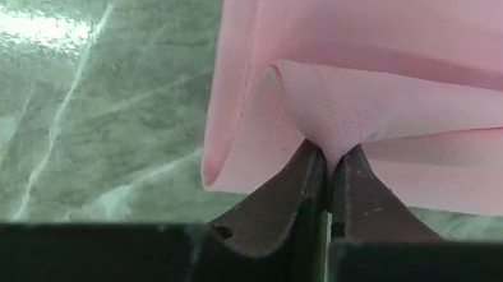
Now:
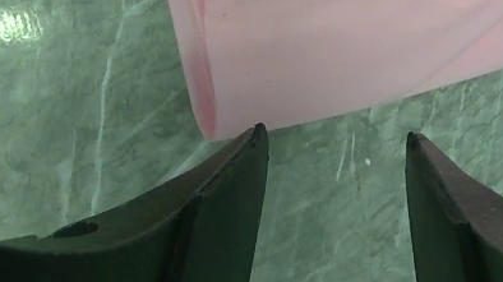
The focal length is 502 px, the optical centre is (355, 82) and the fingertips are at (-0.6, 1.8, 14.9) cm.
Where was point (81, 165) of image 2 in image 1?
[29, 127]
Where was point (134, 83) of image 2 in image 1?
[135, 48]
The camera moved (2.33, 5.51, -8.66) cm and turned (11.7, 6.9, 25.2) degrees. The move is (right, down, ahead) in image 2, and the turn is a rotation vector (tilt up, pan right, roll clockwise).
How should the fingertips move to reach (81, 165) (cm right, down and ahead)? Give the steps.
Same point in image 1: (29, 127)
Lens distortion: small
Corrected for the turn = (29, 127) rotated by (-11.7, -6.9, -25.2) degrees = (-7, 415)
Parallax in y = 415 - 165 = 250 px
Pixels from centre = 415 - 82 = 333 px
Depth = (focal length * move down - pixels from centre * move ahead) / parallax = (502 * 5.51 - 333 * (-8.66)) / 250 = (2766.02 - (-2883.78)) / 250 = 5649.8 / 250 = 22.6 cm
Right of the camera: about -12.5 cm
Down from the camera: about 3.8 cm
Offset = (right, down, depth) - fingertips = (-12.5, 3.8, 22.6) - (-0.6, 1.8, 14.9) = (-11.9, 2.0, 7.7) cm
Would the fingertips close on that exact spot? no
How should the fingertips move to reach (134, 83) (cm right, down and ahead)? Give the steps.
Same point in image 1: (135, 48)
Lens distortion: small
Corrected for the turn = (135, 48) rotated by (-11.7, -6.9, -25.2) degrees = (83, 269)
Parallax in y = 269 - 83 = 186 px
Pixels from centre = 269 - 82 = 187 px
Depth = (focal length * move down - pixels from centre * move ahead) / parallax = (502 * 5.51 - 187 * (-8.66)) / 186 = (2766.02 - (-1619.42)) / 186 = 4385.44 / 186 = 23.6 cm
Right of the camera = (x - centre x) * depth / focal length = (134 - 355) * 23.6 / 502 = -10.4 cm
Down from the camera = (y - centre y) * depth / focal length = (83 - 82) * 23.6 / 502 = 0.0 cm
Offset = (right, down, depth) - fingertips = (-10.4, 0.0, 23.6) - (-0.6, 1.8, 14.9) = (-9.8, -1.8, 8.7) cm
Would the fingertips close on that exact spot? no
